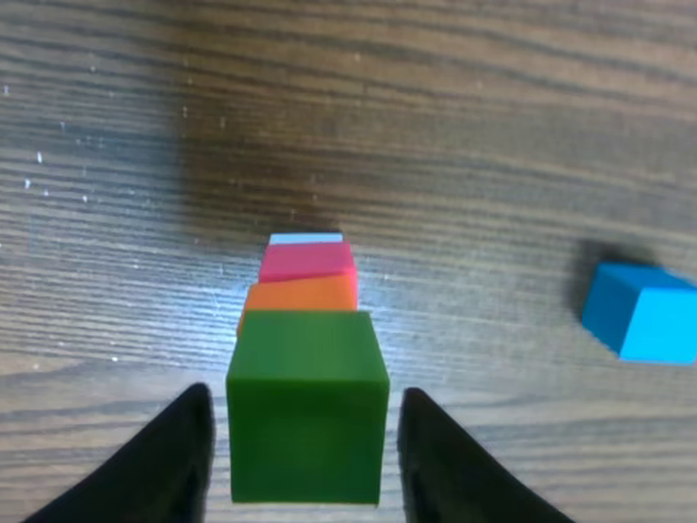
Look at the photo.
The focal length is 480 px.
- Which is closer to your fingertips, the green cube at (x=307, y=427) or the pink cube at (x=307, y=262)?
- The green cube.
- need to line the fingers up with the loose blue cube at (x=651, y=311), which way, left or right?
- Right.
- If the jaws kept going straight ahead, would they pass within 30 millimeters of the orange cube at (x=301, y=295)? Yes or no?
- Yes.
- camera to the loose blue cube at (x=651, y=311) distance pls
Roughly is fine.
- 155 millimeters.
